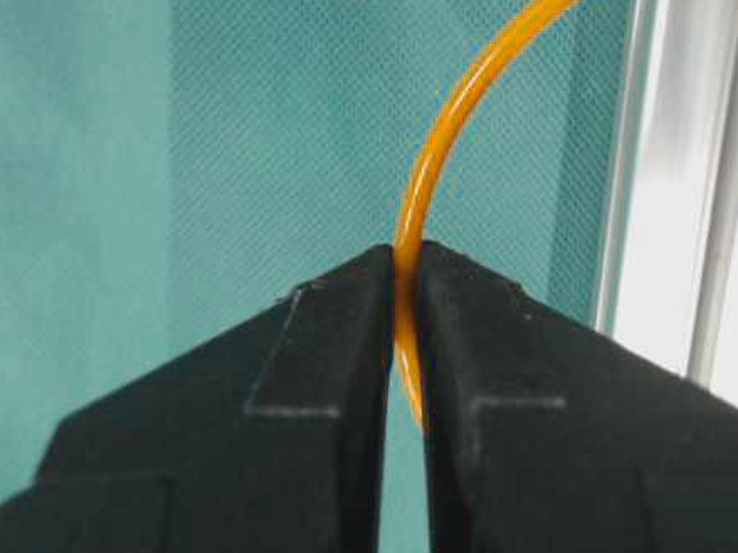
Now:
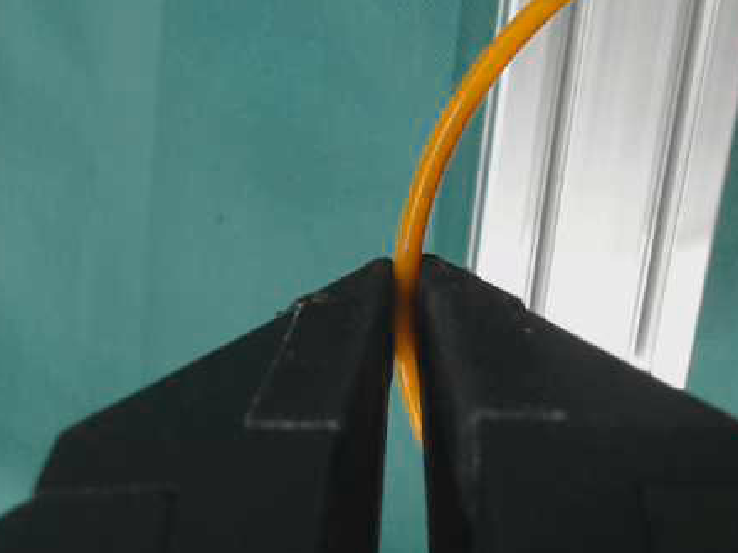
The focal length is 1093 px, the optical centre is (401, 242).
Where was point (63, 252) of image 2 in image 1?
[62, 355]
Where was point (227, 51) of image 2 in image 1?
[262, 93]
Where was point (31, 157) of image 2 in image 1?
[14, 237]
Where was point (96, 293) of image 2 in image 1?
hidden
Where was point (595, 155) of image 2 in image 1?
out of view
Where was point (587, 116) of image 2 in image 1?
out of view
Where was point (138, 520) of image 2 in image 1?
on the gripper
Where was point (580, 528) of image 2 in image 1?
on the gripper
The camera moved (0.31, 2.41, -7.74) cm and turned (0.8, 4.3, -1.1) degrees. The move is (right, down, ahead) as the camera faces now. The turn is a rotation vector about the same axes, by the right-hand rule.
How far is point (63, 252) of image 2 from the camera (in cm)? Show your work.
Same point in image 1: (62, 355)
Lens distortion: small
Without the rotation = (62, 355) rotated by (-0.8, -4.3, 1.1) degrees = (-33, 366)
Disparity in y = 366 - 252 = 114 px
Pixels from centre = 366 - 242 = 124 px
Depth = (focal length * move down - pixels from centre * move ahead) / disparity = (1093 * 2.41 - 124 * (-7.74)) / 114 = (2634.13 - (-959.76)) / 114 = 3593.89 / 114 = 31.5 cm
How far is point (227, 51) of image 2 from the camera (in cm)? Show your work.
Same point in image 1: (262, 93)
Lens distortion: small
Without the rotation = (262, 93) rotated by (-0.8, -4.3, 1.1) degrees = (181, 103)
Disparity in y = 103 - 51 = 52 px
Pixels from centre = 103 - 242 = -139 px
Depth = (focal length * move down - pixels from centre * move ahead) / disparity = (1093 * 2.41 - (-139) * (-7.74)) / 52 = (2634.13 - 1075.86) / 52 = 1558.27 / 52 = 30.0 cm
